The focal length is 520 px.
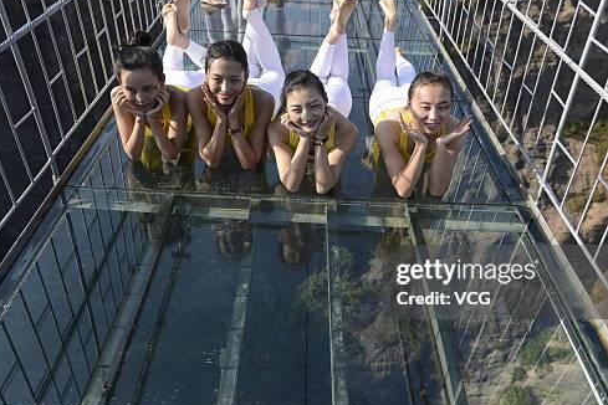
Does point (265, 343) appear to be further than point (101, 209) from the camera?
No

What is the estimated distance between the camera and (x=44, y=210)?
7.79ft

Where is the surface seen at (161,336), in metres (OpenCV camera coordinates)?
(-0.52, 0.48, 1.89)

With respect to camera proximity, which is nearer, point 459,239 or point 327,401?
point 327,401

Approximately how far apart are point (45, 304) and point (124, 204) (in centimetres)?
64

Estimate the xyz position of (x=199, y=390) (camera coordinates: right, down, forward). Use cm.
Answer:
(-34, 62, 173)

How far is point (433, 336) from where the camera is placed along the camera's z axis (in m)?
1.94

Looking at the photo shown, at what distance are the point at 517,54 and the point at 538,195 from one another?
1025mm

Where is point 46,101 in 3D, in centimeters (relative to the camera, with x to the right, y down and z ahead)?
(-850, -335, 1731)

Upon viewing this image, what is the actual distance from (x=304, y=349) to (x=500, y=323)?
76 cm

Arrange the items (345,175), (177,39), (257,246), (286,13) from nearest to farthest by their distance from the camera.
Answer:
(257,246) → (345,175) → (177,39) → (286,13)

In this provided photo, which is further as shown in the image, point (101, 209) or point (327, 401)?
point (101, 209)

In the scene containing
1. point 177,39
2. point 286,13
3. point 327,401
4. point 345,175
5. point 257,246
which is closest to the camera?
point 327,401

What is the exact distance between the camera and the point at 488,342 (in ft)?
6.35

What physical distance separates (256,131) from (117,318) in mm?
1122

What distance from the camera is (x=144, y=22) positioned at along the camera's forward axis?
455cm

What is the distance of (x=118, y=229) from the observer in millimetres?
2347

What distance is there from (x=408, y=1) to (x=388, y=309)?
4167mm

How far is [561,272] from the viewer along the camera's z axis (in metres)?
2.16

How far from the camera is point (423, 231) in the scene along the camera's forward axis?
2.36 m

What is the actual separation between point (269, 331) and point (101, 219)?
3.27ft

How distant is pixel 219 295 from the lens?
2.07m

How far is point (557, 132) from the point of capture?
2.46 metres
